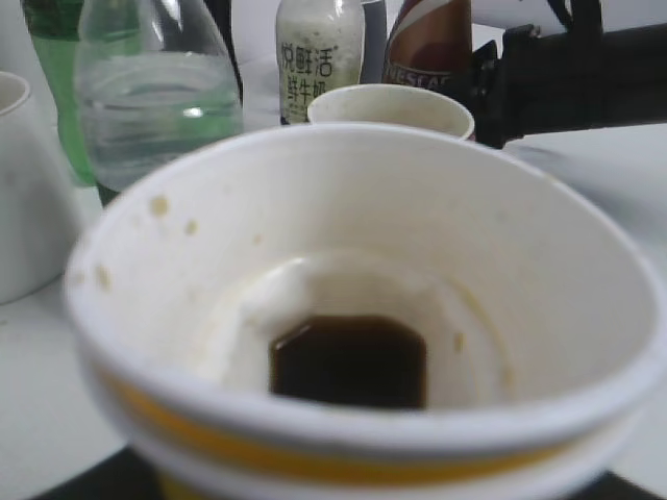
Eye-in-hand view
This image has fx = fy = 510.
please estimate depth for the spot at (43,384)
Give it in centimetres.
20.2 centimetres
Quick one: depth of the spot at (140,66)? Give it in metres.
0.175 metres
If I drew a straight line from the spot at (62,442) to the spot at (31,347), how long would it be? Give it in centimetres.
5.3 centimetres
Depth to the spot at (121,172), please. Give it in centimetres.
18.9 centimetres
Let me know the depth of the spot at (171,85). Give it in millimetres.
178 millimetres
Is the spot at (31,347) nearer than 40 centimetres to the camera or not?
yes
